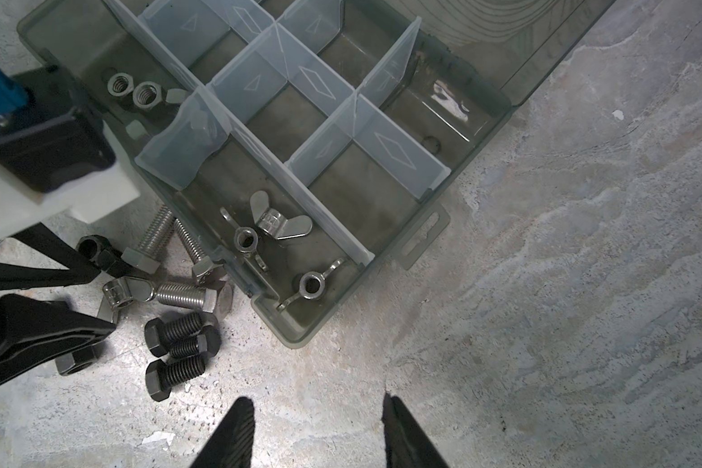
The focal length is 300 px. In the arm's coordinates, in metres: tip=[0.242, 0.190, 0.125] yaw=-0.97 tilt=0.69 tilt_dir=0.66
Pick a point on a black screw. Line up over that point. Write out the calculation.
Black screw: pixel (164, 376)
Spot straight below the gripper: (319, 359)
Error right in the image ≈ -0.101 m
Error up in the image ≈ -0.008 m
Image right, in the arm's axes = (cos(yaw), sin(yaw)) = (cos(-0.97), sin(-0.97)) = (0.565, -0.825)
Image up, in the arm's axes = (-sin(yaw), cos(yaw)) = (0.825, 0.565)
Move = error right * image right + error up * image up = -0.101 * (0.565, -0.825) + (-0.008) * (0.825, 0.565) = (-0.064, 0.079) m
Goal = tip + move = (0.242, 0.190) + (-0.064, 0.079) = (0.178, 0.269) m
Distance to move = sqrt((-0.064)^2 + 0.079^2) = 0.102 m
Lined up already (within 0.02 m)? 0.102 >= 0.02, so no
